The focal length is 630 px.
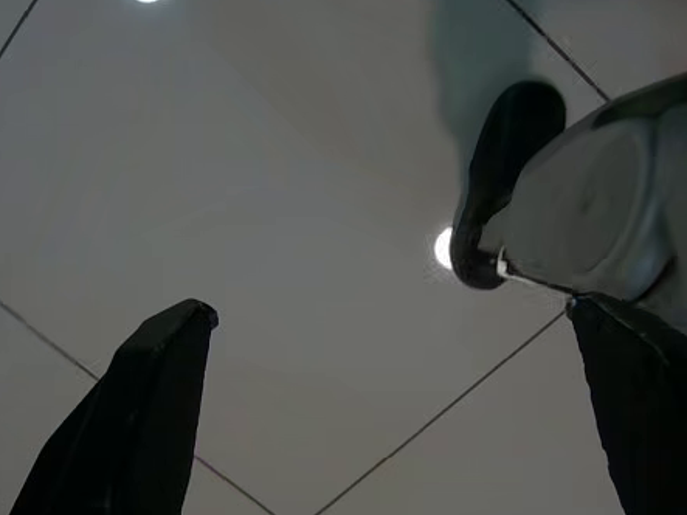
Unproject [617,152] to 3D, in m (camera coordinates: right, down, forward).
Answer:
(0.104, -0.040, 0.241)

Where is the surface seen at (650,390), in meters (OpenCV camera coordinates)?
(0.041, 0.018, 0.086)

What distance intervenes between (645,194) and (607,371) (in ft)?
0.465

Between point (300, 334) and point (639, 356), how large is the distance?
23.41 inches

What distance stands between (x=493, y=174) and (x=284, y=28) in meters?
0.230

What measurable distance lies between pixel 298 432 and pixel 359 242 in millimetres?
235

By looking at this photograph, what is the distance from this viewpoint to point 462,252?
59.1 centimetres

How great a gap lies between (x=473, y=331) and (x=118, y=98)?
425 millimetres

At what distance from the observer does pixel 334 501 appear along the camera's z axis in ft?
2.445

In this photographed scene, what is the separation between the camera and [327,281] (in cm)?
64.9

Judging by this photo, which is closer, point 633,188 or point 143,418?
point 143,418

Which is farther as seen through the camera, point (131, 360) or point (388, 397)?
point (388, 397)

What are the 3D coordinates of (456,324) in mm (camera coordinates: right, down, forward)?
(117, 69, 660)

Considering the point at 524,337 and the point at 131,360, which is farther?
the point at 524,337

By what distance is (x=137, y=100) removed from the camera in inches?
23.61

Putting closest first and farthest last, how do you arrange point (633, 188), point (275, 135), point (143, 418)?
point (143, 418) < point (633, 188) < point (275, 135)

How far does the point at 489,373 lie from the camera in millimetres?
678

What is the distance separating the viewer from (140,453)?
7.4cm

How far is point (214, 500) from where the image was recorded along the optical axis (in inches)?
29.65

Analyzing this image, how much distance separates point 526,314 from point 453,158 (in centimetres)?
17.9

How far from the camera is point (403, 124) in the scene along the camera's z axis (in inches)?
23.34

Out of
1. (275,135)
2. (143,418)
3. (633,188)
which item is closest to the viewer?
(143,418)

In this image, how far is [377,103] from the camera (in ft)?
1.926
